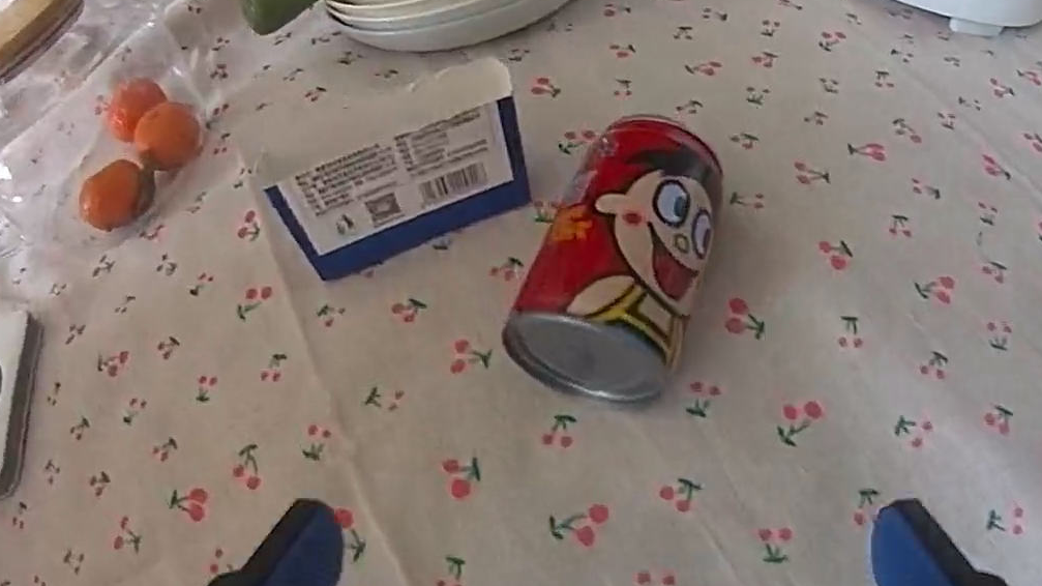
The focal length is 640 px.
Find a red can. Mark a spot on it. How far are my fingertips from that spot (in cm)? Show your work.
Where the fingertips would meet: pixel (603, 494), depth ≈ 13.1 cm
Red can: pixel (606, 301), depth ≈ 16.8 cm
Forward = object depth - fingertip depth = 16.8 - 13.1 = 3.7 cm
Right of the fingertips ≈ 0.1 cm
Down from the fingertips ≈ -4.2 cm
Distance = √(forward² + right² + down²) = √(3.7² + 0.1² + (-4.2)²) = 5.6 cm
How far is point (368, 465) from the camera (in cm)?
19.7
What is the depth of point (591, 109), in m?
0.275
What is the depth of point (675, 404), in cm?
20.4
